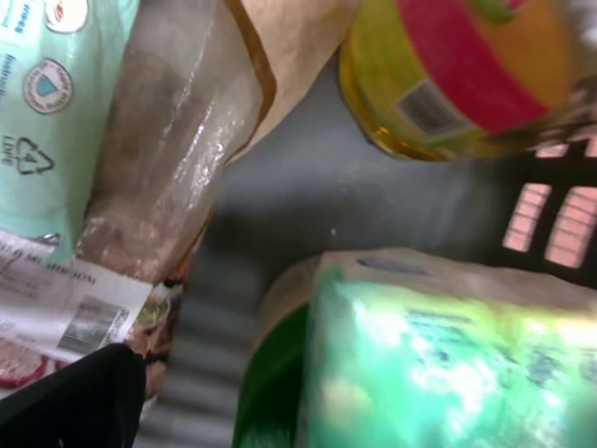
[request] Pulling the pale green pouch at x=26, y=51 to centre it in the picture: is the leading edge its right or left side?
[reply] right
[request] Turn the picture a quarter turn counterclockwise: would the pale green pouch be below or above the white barcode label at x=427, y=110?
[reply] below
